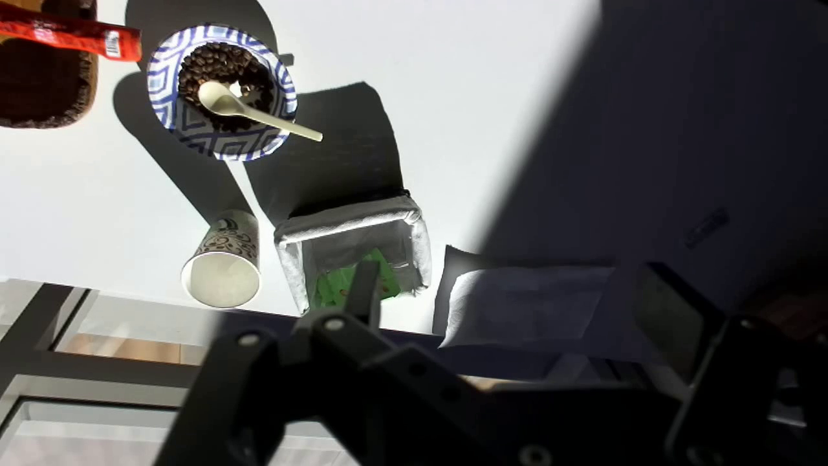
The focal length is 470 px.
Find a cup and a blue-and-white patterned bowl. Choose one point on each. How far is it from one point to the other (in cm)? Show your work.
Cup: at (220, 272), depth ≈ 59.9 cm
Blue-and-white patterned bowl: at (246, 144), depth ≈ 54.7 cm
Gap in the image plane ≈ 16.0 cm
Depth gap = 59.9 - 54.7 = 5.2 cm
Straight-line distance = sqrt(gap in the image plane^2 + depth gap^2) = sqrt(16.0^2 + 5.2^2) = 16.8 cm
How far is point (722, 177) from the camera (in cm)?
70.9
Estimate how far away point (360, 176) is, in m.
0.63
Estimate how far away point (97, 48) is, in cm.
44.8
